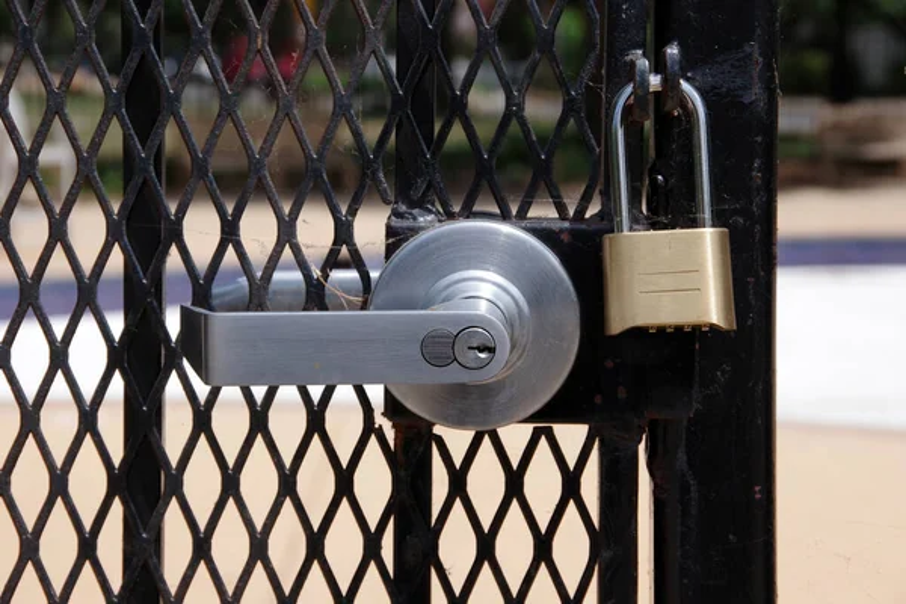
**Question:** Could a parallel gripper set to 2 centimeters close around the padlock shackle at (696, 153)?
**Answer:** No

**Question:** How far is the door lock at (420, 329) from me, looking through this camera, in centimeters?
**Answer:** 76.2 centimeters

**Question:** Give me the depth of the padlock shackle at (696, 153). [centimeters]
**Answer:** 80.4 centimeters

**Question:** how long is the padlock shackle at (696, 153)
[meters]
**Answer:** 0.066 meters

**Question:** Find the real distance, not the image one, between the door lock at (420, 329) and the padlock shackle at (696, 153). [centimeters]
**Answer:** 14.1 centimeters

